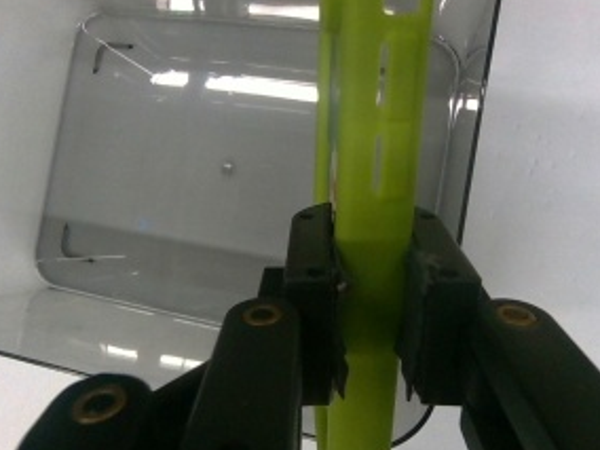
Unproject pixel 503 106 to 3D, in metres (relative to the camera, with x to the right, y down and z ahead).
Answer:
(0.101, -0.058, 0.222)

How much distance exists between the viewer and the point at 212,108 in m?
0.26

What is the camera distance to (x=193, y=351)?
9.96 inches

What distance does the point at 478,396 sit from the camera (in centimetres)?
7.2

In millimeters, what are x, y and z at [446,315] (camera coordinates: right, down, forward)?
(24, 15, 75)

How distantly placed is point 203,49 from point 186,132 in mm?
47

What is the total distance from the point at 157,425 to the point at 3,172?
9.31 inches

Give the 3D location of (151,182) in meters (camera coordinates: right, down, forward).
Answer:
(-0.084, -0.024, 0.262)

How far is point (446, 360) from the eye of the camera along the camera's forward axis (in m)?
0.08

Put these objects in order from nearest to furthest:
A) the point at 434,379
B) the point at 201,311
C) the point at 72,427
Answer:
1. the point at 72,427
2. the point at 434,379
3. the point at 201,311

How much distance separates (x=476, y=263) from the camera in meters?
0.22

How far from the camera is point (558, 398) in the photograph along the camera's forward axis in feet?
0.18

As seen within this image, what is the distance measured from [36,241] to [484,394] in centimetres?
27.8

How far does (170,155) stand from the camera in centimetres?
26.0

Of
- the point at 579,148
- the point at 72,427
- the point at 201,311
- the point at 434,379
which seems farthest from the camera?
the point at 201,311

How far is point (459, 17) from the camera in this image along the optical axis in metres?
0.23

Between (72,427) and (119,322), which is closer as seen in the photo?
(72,427)

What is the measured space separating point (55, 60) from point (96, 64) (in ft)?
0.07

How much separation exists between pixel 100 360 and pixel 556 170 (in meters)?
0.26

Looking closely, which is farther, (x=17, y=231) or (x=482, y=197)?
(x=17, y=231)

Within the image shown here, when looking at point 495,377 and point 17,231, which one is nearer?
point 495,377

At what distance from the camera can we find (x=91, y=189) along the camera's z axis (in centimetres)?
27.0

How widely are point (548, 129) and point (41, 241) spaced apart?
286mm
